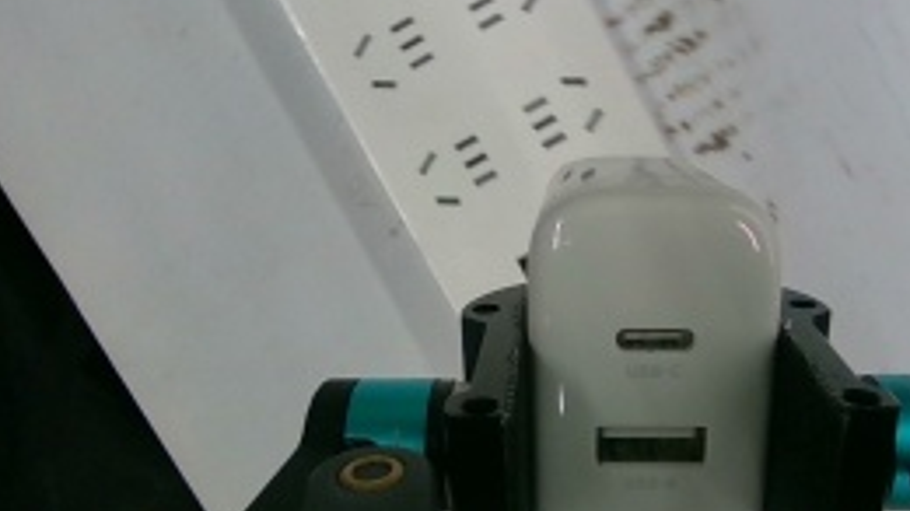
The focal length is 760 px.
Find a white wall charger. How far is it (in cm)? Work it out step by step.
Position in the image: (656, 260)
Edges: (537, 371), (768, 371)
Size in the image = 768 - 537 = 231 px
Physical size ≈ 2.9 cm
Depth = focal length · physical size / size in the image = 760 · 2.9 / 231 = 9.5 cm
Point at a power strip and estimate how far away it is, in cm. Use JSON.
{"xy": [428, 36], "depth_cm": 24.1}
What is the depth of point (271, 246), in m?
0.282
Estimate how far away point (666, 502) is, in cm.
10.1
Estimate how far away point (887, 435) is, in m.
0.079
